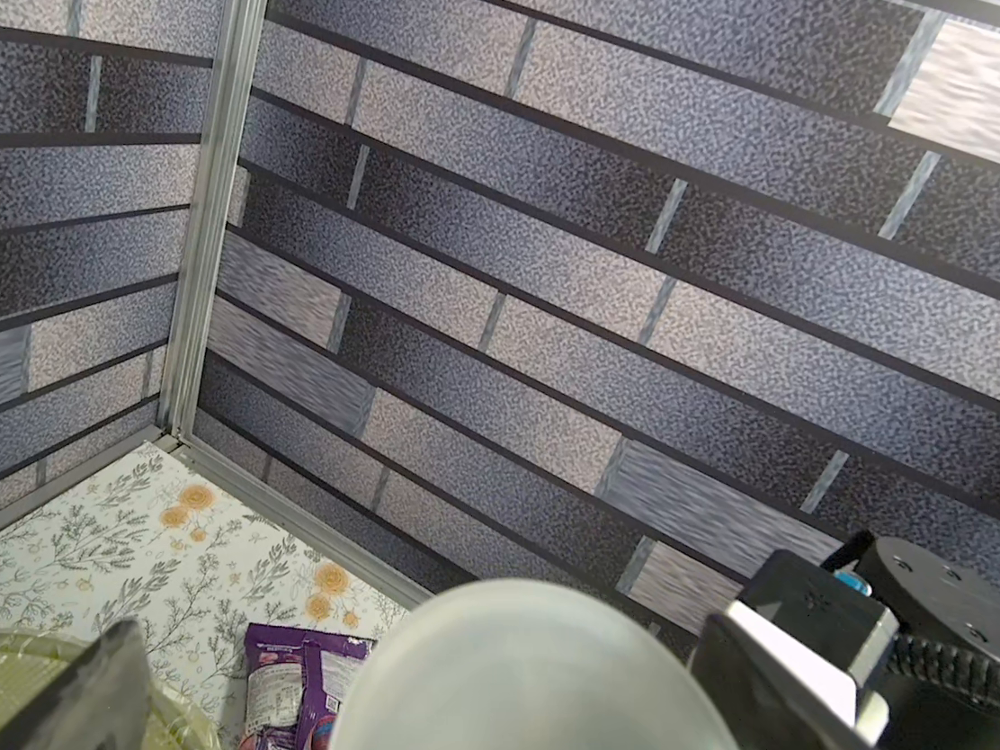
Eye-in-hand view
With respect to the fingers, the whitish translucent lid near x=521, y=696 is located on the right.
